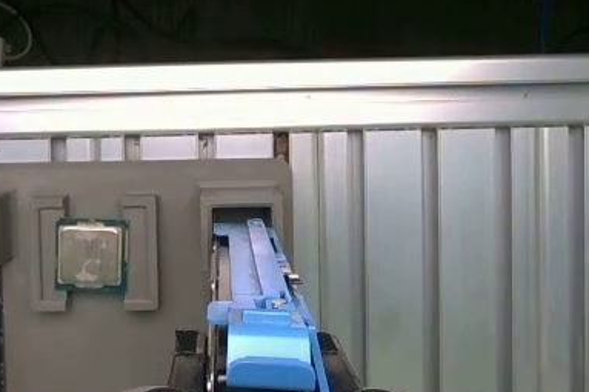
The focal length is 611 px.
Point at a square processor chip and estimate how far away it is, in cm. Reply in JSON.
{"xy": [91, 256], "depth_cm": 30.8}
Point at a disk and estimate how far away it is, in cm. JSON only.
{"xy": [254, 261], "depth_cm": 20.1}
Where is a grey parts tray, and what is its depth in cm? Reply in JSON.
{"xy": [177, 185], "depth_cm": 31.9}
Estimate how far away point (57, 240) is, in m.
0.309
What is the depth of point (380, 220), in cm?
32.8
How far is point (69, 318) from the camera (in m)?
0.321
